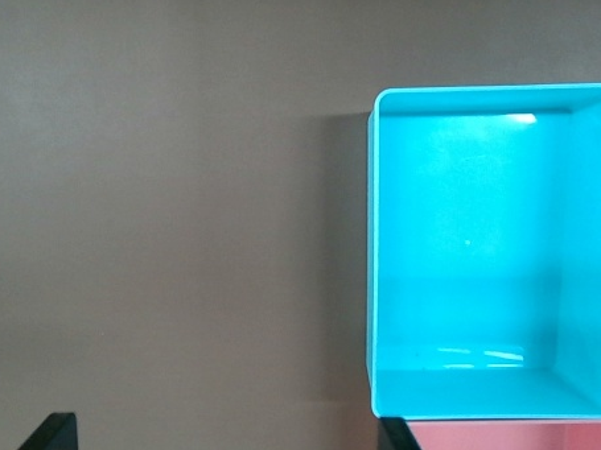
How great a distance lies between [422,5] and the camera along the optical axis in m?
0.562

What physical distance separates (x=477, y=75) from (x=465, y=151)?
3.19 inches

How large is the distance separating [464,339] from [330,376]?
16.0 cm

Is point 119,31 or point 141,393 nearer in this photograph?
point 119,31

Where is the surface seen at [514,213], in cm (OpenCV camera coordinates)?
(23.8, -1.3, 58.7)

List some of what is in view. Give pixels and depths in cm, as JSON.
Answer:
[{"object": "blue bin", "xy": [374, 254], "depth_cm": 49.1}]

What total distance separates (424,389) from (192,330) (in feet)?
0.884

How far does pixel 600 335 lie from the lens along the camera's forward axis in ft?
1.734

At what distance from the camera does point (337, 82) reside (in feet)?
1.863

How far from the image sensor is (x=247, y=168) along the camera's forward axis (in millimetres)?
575

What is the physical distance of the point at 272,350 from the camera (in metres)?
0.597

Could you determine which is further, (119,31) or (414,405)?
(119,31)

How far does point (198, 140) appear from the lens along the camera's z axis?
1.871 ft

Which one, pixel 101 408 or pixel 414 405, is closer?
pixel 414 405

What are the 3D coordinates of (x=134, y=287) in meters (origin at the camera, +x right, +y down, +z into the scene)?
(-0.196, 0.073, 0.585)

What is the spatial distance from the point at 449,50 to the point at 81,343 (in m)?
0.537

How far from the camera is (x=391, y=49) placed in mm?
566

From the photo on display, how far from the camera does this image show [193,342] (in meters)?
0.594
